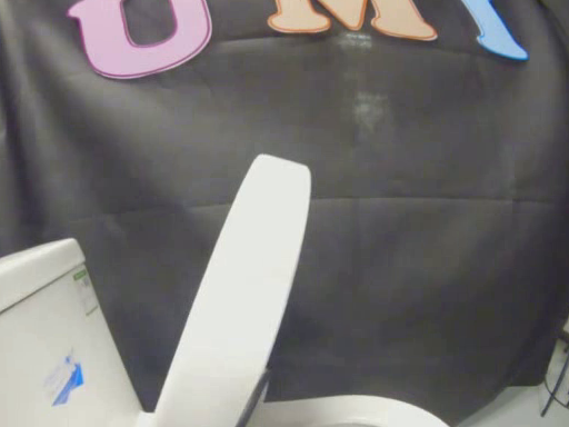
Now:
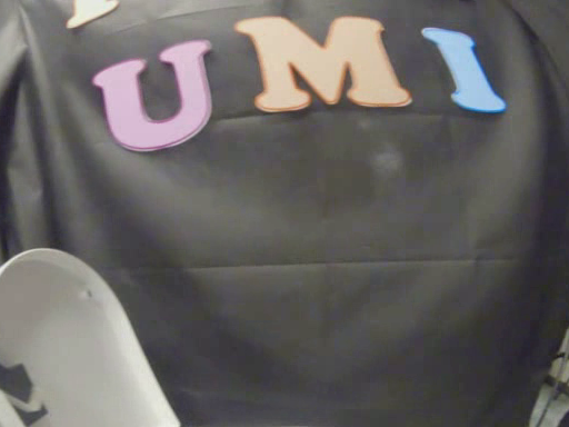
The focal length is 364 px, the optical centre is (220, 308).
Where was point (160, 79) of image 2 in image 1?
[149, 4]
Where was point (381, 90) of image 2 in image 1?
[406, 23]
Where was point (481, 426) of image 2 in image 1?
[509, 379]
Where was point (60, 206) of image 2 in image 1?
[28, 147]
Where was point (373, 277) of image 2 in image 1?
[407, 218]
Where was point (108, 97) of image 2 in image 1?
[86, 26]
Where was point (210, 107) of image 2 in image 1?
[211, 29]
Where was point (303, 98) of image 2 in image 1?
[323, 21]
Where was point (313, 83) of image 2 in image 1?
[333, 9]
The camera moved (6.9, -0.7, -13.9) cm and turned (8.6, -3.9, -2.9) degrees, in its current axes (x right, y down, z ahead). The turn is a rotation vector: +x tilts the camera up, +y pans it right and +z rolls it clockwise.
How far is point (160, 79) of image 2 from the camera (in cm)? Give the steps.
In image 1: (149, 4)
Lens distortion: too large to triangulate
Depth ≈ 73.6 cm
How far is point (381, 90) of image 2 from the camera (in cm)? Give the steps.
In image 1: (406, 23)
Lens distortion: too large to triangulate
Depth ≈ 62.2 cm
